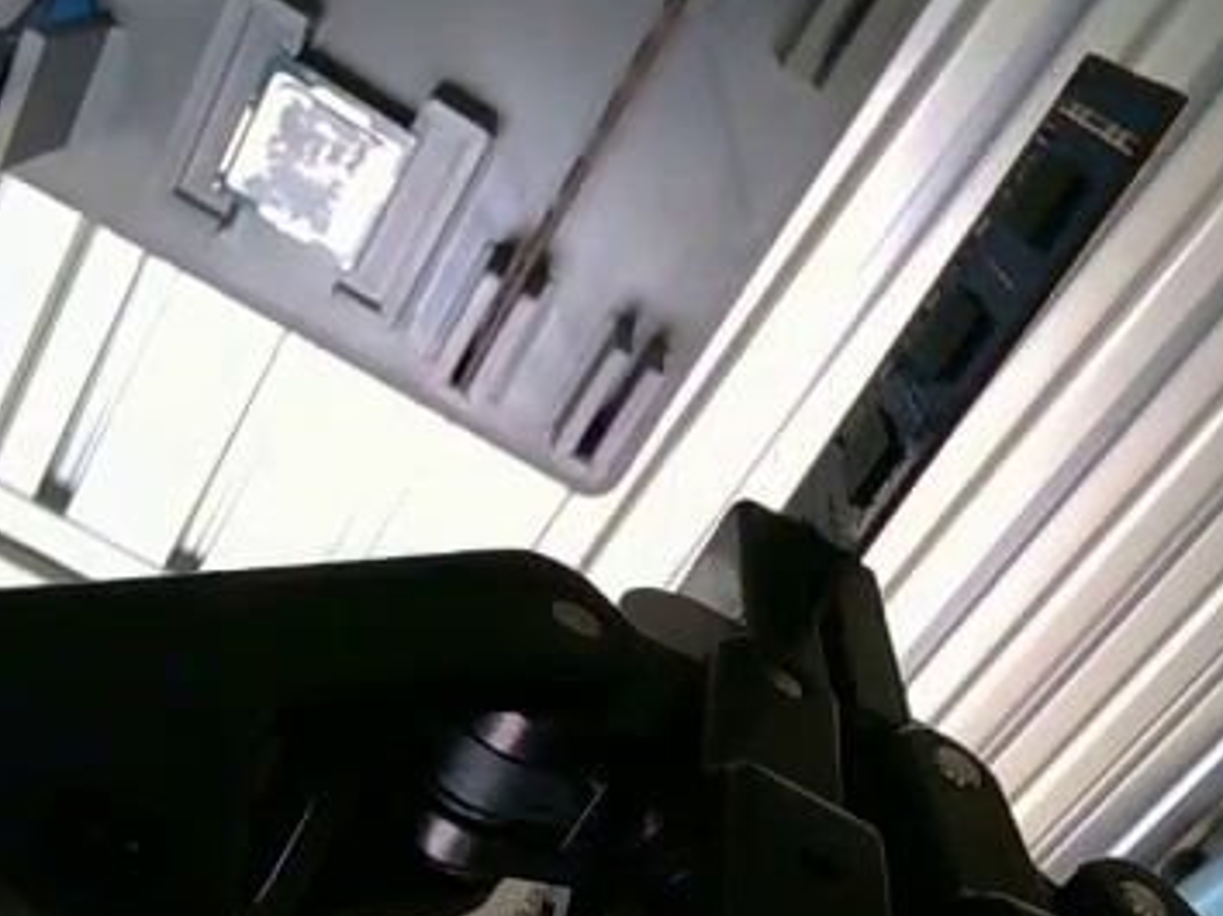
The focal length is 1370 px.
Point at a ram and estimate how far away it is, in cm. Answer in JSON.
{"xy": [996, 278], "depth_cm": 14.4}
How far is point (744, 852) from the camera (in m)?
0.09
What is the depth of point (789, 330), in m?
0.36
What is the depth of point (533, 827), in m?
0.11
